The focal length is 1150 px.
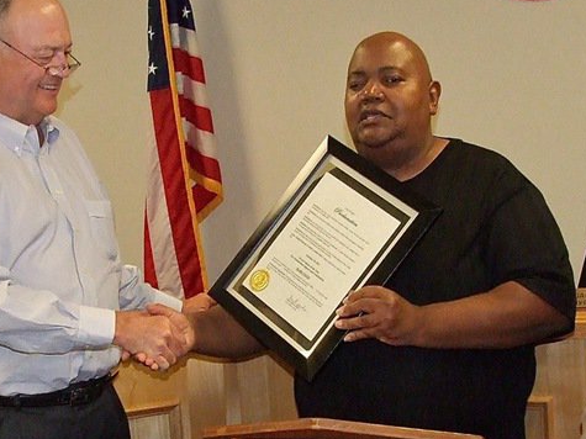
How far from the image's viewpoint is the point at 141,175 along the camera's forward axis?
508 centimetres

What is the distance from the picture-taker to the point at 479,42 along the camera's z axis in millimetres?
4382

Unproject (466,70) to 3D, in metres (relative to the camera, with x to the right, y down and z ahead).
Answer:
(0.66, -0.56, 4.40)

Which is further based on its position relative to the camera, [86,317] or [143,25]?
[143,25]

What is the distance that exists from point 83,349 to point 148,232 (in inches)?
94.3

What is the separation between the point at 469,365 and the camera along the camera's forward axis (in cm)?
212

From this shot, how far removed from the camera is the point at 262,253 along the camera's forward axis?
2182 millimetres

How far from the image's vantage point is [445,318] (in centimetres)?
206

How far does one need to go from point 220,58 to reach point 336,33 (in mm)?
526

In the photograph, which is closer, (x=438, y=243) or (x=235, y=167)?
(x=438, y=243)

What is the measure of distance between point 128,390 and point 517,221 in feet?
3.00

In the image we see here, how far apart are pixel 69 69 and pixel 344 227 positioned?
1.99 feet

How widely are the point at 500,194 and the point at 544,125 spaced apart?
2.19 meters

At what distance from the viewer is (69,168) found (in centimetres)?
223

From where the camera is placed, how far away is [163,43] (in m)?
4.45

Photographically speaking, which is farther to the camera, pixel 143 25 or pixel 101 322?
pixel 143 25

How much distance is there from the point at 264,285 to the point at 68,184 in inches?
16.6

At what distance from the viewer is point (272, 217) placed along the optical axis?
2.20 metres

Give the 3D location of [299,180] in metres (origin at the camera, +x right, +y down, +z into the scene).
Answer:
(0.01, -0.07, 2.20)

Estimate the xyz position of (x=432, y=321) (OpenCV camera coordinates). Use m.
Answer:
(0.25, 0.18, 2.06)

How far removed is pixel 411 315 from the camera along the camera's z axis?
2.05 metres
